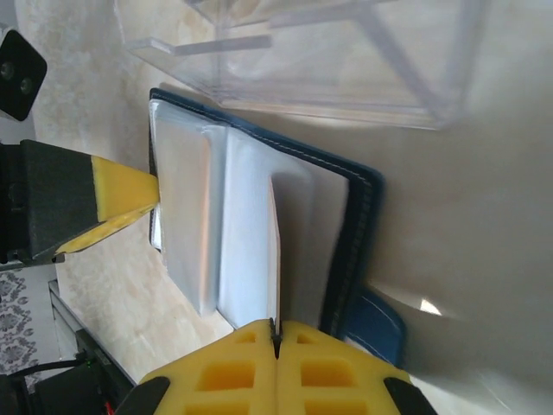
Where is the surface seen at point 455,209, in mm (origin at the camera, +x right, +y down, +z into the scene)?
(49, 0, 92)

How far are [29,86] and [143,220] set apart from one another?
107 millimetres

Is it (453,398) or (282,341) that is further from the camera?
(453,398)

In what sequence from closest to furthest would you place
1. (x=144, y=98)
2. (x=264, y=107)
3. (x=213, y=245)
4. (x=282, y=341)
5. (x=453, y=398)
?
(x=282, y=341) → (x=453, y=398) → (x=264, y=107) → (x=213, y=245) → (x=144, y=98)

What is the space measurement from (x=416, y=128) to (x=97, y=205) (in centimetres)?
15.5

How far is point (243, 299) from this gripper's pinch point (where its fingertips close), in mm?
62

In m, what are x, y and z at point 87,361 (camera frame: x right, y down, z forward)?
(-0.217, 0.172, 0.385)

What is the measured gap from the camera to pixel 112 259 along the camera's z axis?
1.039 feet

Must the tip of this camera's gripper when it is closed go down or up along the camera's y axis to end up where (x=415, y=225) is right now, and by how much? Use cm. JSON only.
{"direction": "up", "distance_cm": 3.1}

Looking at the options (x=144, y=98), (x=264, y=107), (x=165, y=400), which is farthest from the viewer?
(x=144, y=98)

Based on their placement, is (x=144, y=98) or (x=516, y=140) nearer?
(x=516, y=140)

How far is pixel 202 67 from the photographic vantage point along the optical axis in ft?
0.547

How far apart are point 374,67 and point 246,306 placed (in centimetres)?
10.8

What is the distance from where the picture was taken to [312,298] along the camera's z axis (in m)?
0.123

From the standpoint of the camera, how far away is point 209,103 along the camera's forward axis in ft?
0.548

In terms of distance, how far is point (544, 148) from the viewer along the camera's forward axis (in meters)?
0.076

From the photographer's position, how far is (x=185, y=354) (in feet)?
0.753

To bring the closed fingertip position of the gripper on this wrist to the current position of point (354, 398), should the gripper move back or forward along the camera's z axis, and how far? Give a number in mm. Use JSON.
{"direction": "back", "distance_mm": 36}

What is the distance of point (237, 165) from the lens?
0.142m

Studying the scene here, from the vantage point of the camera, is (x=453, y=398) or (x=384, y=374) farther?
(x=453, y=398)

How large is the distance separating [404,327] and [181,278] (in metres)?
0.122

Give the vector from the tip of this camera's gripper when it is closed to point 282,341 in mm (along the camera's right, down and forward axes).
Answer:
(1, -5, -16)

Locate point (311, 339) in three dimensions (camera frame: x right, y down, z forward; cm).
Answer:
(0.8, 3.0, 7.9)

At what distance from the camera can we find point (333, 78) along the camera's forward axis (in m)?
0.113

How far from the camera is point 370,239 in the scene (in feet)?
0.362

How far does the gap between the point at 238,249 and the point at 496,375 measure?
0.101 m

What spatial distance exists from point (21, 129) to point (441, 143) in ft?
2.206
